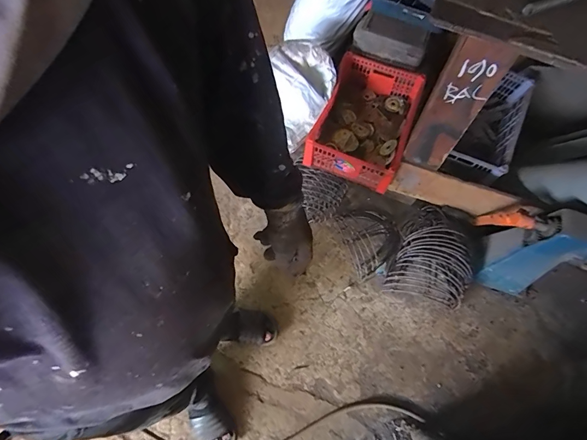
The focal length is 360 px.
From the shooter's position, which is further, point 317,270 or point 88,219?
point 317,270

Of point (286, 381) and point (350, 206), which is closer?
point (286, 381)

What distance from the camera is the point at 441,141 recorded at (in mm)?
1035

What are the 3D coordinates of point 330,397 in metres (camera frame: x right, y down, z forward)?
(0.120, 0.568, 1.141)

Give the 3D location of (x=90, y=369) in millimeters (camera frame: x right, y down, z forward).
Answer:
(-144, 107, 258)

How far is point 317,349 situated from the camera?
1.195 metres

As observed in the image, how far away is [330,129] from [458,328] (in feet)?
2.720

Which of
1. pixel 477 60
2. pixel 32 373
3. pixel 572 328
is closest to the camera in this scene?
pixel 32 373

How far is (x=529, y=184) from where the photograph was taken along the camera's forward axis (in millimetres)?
1107

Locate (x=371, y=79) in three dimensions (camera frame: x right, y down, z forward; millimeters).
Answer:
(299, -530, 1334)

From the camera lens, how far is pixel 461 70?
808 millimetres

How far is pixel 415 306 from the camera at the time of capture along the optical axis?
124.2 cm

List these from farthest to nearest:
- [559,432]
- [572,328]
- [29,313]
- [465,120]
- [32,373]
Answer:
[572,328] → [559,432] → [465,120] → [32,373] → [29,313]

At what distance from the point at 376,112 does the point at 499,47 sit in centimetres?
64.3

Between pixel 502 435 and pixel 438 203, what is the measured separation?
2.448 feet

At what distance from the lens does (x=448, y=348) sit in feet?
3.945

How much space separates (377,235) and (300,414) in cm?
65.4

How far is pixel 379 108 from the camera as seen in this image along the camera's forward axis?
4.435 ft

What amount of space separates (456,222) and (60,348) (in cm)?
123.9

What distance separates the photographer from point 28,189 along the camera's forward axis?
18.5cm

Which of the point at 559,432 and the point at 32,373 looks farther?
the point at 559,432

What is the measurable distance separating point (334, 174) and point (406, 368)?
70.4 cm

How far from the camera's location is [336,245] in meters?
1.320
